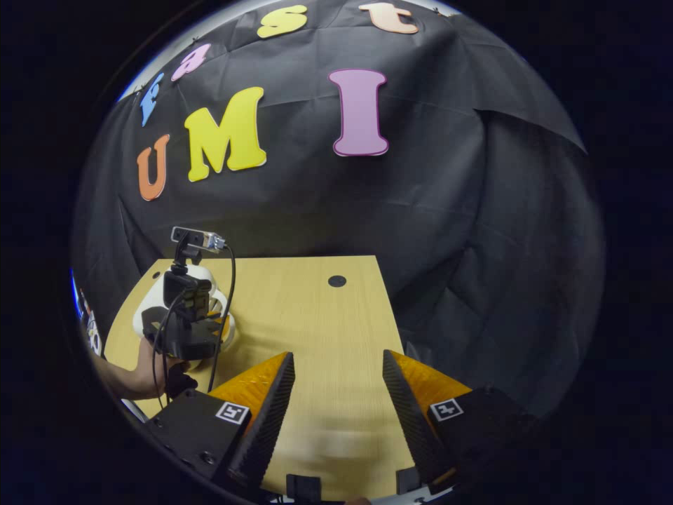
hey which is further back, pixel (x=235, y=367) or pixel (x=214, y=179)
Answer in a sentence. Answer: Pixel (x=214, y=179) lies farther out.
Is pixel (x=420, y=308) at a shallower depth than pixel (x=496, y=161)? Return a boolean. Answer: false
Along the viewing direction, how far away is pixel (x=291, y=123)? Answer in a sentence. Answer: Its depth is about 58.7 cm.
Estimate the distance from the camera to pixel (x=493, y=135). Answer in a sentence. Answer: It's about 60.9 cm away.
Between pixel (x=291, y=123) and pixel (x=493, y=135), what's the distance? Tell me briefly. Answer: Around 76.3 cm.
How far away from the viewer does pixel (x=251, y=313) sit? Tell me briefly. Answer: Somewhere near 59.9 cm.
